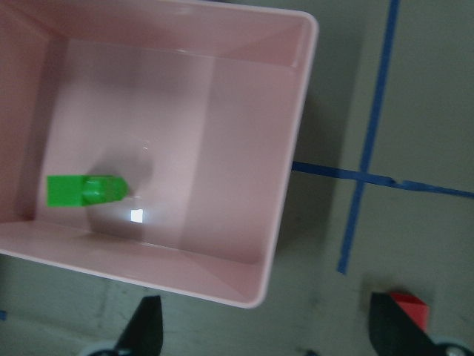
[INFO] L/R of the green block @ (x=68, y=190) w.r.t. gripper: left
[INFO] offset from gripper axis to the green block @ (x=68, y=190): left: 0.176 metres / up: 0.026 metres
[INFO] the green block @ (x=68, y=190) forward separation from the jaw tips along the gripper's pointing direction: 0.175 metres
